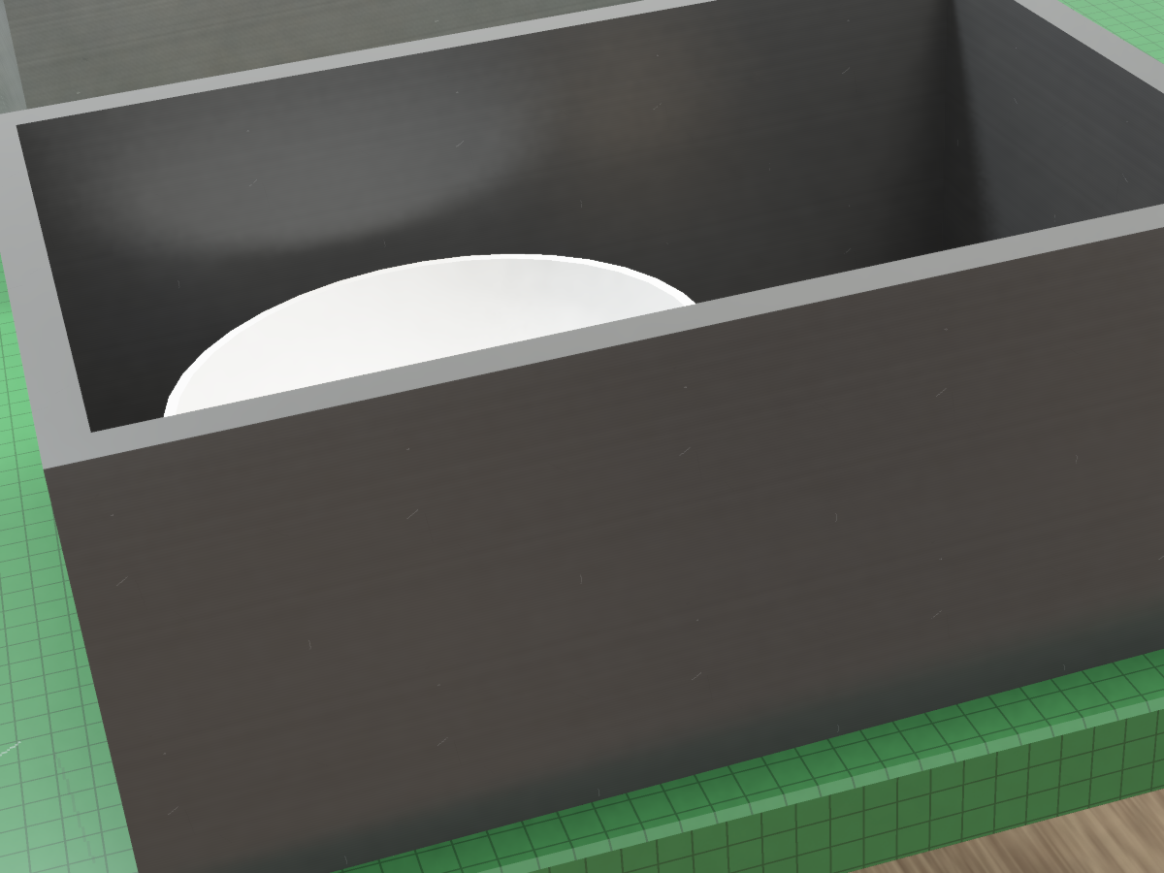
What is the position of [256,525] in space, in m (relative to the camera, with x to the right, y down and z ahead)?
(-0.067, 0.018, 0.434)

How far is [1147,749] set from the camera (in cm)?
52.2

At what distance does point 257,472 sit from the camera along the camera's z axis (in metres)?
0.428

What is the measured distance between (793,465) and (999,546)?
63 millimetres

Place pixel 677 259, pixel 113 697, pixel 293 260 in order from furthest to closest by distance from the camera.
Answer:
pixel 677 259, pixel 293 260, pixel 113 697

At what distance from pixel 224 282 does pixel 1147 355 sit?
26.8 centimetres

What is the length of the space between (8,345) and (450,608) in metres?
0.321

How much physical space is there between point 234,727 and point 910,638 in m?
0.163

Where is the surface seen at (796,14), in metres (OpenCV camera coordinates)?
(0.064, -0.126, 0.630)

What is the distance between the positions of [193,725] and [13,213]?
14.7cm

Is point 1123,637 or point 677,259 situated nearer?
point 1123,637

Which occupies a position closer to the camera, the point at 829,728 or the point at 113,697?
the point at 113,697

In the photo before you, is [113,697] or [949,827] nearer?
[113,697]

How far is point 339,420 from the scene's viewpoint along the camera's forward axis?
1.406 ft

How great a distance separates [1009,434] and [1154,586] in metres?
0.069

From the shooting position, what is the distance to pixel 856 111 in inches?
25.67

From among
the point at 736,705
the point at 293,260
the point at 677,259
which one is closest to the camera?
the point at 736,705

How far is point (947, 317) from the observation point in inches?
18.26

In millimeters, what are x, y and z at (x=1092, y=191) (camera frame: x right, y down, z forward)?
(141, -68, 582)

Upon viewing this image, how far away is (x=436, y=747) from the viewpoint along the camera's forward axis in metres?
0.476

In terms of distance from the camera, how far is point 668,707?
1.615 ft

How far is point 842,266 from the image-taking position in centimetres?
67.8

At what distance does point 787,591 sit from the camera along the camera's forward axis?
48.7 centimetres
